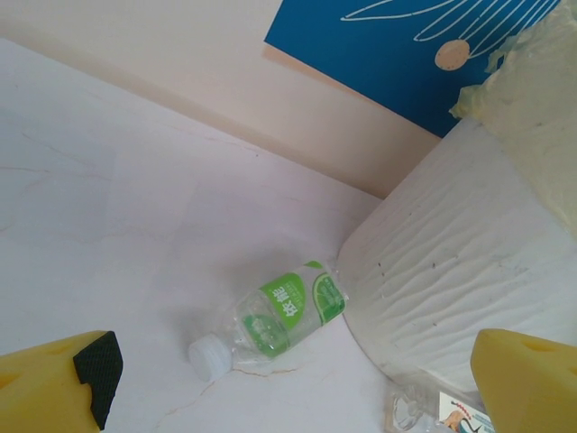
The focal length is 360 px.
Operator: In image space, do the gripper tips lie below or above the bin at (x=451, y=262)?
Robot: below
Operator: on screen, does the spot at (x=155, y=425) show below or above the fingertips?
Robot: below
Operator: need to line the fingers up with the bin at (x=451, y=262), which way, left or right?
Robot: right
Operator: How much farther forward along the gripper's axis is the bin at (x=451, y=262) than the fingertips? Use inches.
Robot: approximately 6.7 inches
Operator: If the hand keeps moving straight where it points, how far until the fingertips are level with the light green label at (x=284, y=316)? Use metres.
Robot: approximately 0.155 metres
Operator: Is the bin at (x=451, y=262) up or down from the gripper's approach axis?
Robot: down
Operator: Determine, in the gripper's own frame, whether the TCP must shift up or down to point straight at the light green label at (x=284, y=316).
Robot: down
